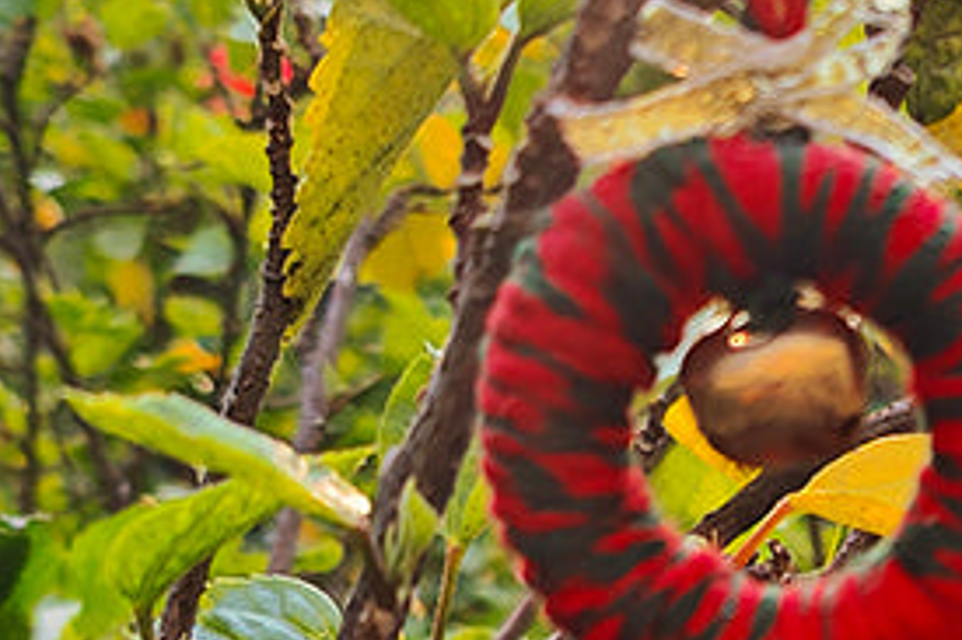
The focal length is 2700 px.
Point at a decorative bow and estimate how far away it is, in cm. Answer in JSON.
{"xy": [767, 85], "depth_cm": 32.8}
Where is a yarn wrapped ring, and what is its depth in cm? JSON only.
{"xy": [753, 264], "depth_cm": 31.4}
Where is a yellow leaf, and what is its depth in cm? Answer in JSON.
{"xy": [893, 491], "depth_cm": 36.0}
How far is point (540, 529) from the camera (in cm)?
31.2
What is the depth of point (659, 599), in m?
0.314
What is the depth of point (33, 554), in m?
0.538
